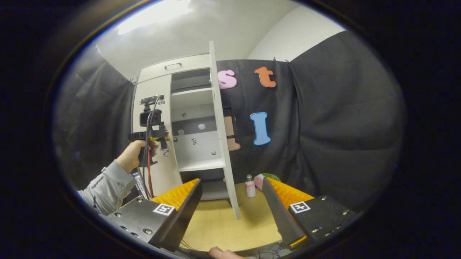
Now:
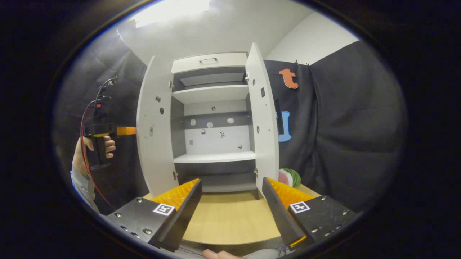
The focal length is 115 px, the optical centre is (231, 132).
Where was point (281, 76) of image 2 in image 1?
[256, 75]
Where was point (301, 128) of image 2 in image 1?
[281, 129]
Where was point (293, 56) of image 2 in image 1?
[273, 54]
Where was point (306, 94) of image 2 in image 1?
[285, 93]
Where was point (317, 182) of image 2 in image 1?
[305, 183]
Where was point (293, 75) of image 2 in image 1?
[270, 72]
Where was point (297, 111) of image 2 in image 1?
[276, 111]
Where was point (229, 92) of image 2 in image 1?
[195, 97]
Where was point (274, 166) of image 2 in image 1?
[229, 179]
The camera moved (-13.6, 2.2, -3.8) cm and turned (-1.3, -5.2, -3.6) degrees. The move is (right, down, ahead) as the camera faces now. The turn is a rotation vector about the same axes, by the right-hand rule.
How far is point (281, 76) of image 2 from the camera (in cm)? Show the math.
Same point in image 1: (256, 75)
Lens distortion: too large to triangulate
Depth ≈ 98.0 cm
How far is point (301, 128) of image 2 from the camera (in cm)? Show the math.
Same point in image 1: (281, 129)
Lens distortion: too large to triangulate
Depth ≈ 96.8 cm
